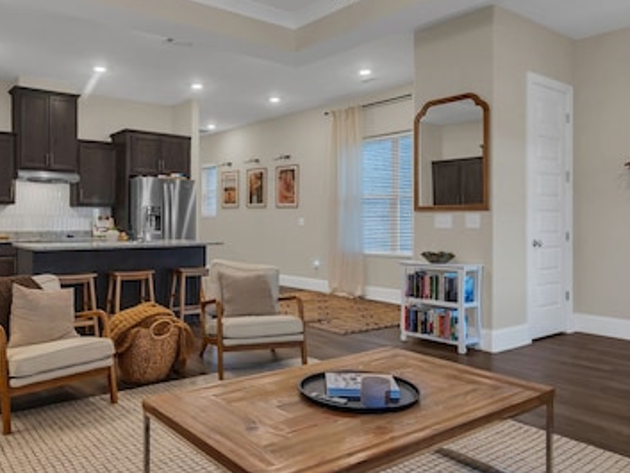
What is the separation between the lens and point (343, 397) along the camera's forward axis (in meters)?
2.24

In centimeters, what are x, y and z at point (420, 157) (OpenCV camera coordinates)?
(100, -78, 531)

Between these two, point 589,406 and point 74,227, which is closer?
point 589,406

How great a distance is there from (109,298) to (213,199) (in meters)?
5.74

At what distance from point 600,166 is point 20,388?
5.52 metres

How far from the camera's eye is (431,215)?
17.4 ft

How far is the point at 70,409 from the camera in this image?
321cm

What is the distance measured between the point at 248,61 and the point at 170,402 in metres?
4.72

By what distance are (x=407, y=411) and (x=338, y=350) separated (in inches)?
105

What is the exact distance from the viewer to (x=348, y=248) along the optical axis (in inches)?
312

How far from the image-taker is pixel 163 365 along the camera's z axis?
3.78 m

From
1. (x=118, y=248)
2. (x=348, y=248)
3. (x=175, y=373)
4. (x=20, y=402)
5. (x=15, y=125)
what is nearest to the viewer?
(x=20, y=402)

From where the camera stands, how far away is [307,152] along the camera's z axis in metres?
8.73

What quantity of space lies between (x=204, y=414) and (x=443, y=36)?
4298 millimetres

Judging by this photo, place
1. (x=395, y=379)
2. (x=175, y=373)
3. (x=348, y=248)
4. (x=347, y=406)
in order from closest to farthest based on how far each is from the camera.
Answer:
(x=347, y=406) → (x=395, y=379) → (x=175, y=373) → (x=348, y=248)

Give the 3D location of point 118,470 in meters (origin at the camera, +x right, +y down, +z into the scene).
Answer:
(-0.95, 1.11, 2.49)

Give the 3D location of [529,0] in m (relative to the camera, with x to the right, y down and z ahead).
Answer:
(1.79, -2.01, 4.65)

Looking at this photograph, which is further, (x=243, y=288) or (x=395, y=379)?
(x=243, y=288)

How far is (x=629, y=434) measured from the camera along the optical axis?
3.22 metres

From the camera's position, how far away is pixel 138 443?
2.77 m

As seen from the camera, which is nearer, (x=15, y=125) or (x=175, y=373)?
(x=175, y=373)

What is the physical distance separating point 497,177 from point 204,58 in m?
3.36

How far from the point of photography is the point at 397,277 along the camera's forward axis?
24.6 feet
